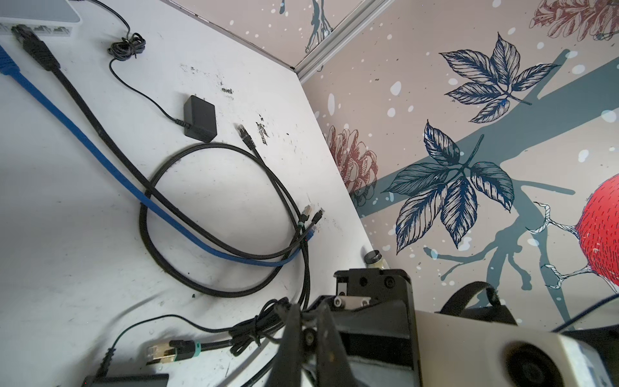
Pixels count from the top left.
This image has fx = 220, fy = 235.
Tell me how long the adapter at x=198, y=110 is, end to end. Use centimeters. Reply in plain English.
The longest side of the adapter at x=198, y=110 is approximately 5.5 cm.
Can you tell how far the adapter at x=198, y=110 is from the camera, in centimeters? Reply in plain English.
In this image, the depth of the adapter at x=198, y=110 is roughly 29.7 cm.
